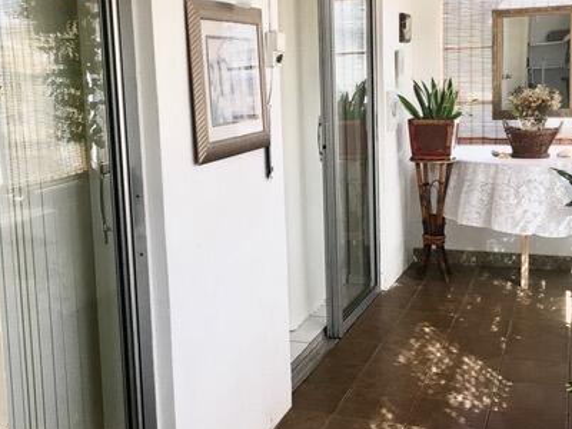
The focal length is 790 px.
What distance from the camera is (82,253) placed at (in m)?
2.12

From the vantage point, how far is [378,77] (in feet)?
15.9

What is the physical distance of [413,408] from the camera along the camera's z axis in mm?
3387

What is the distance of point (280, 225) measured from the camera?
3264mm

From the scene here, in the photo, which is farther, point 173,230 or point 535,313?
point 535,313

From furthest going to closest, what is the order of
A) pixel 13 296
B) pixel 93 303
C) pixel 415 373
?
pixel 415 373
pixel 93 303
pixel 13 296

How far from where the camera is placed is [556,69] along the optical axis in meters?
5.39

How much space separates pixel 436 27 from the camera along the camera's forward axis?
5.60 meters

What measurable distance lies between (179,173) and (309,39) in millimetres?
1881

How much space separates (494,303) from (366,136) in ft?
4.09

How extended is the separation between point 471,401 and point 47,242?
84.6 inches

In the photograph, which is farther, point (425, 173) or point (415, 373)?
point (425, 173)

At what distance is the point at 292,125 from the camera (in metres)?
3.98

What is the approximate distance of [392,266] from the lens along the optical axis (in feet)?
17.3

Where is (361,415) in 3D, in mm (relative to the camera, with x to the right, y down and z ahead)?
(308, 825, 3332)

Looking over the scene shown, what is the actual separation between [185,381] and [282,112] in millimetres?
1752

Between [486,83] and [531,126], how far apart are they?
0.63m

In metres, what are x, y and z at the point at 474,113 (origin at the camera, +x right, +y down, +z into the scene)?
(1.33, -0.72, 5.65)

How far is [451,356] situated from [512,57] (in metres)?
2.44

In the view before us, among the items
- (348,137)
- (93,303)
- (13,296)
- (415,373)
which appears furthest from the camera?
(348,137)

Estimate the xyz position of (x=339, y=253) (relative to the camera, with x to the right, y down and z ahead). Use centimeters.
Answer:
(29, 21, 433)

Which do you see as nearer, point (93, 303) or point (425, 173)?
point (93, 303)

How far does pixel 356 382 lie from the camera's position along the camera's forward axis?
3.67 m
